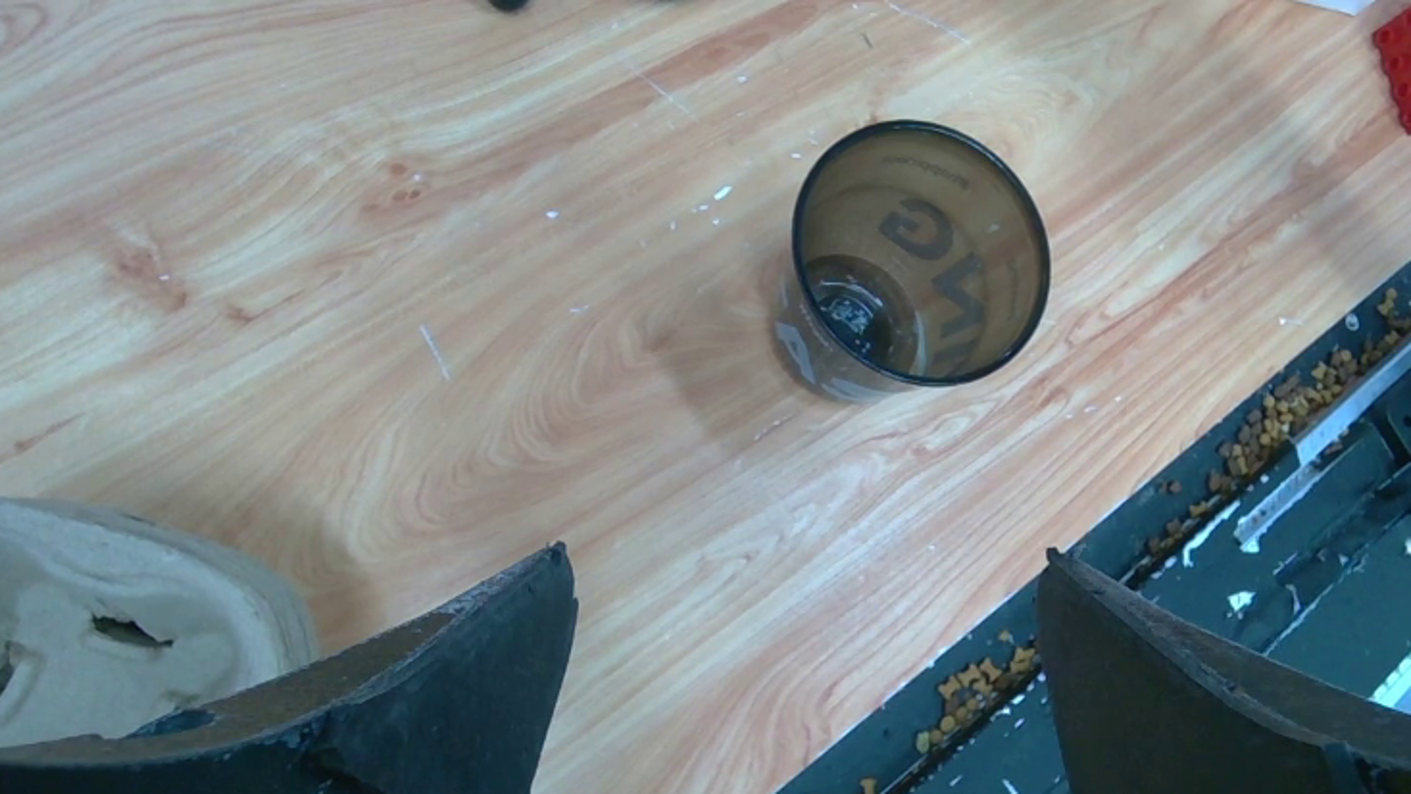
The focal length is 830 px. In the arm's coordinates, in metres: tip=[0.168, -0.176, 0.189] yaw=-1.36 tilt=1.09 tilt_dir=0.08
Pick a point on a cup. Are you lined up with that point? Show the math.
Cup: at (914, 293)
Spot straight below the gripper: (690, 595)
Error right in the picture ≈ 0.088 m
Error up in the picture ≈ 0.127 m
Picture right, in the arm's axes = (cos(yaw), sin(yaw)) = (cos(-1.36), sin(-1.36)) = (0.209, -0.978)
Picture up, in the arm's axes = (-sin(yaw), cos(yaw)) = (0.978, 0.209)
Move = error right × picture right + error up × picture up = 0.088 × (0.209, -0.978) + 0.127 × (0.978, 0.209) = (0.143, -0.060) m
Target = tip + move = (0.168, -0.176) + (0.143, -0.060) = (0.311, -0.236) m
Distance to move = √(0.143² + (-0.060)²) = 0.155 m
Lined up (within 0.02 m)? 0.155 ≥ 0.02, so no
